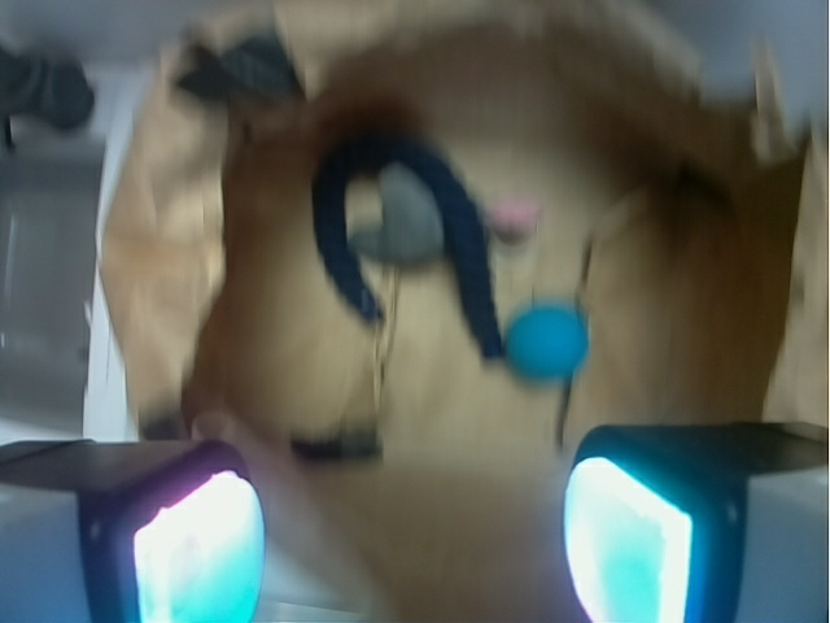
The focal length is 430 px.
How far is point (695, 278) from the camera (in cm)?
21.9
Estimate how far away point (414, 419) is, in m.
0.235
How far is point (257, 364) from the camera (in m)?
0.236
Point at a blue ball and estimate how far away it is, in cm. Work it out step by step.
Location: (549, 334)
Endpoints: (506, 343), (588, 343)
Size in the image = 588 - 506 = 82 px
Actual size ≈ 3.8 cm
Depth = focal length × actual size / size in the image = 430 × 3.8 / 82 = 19.9 cm
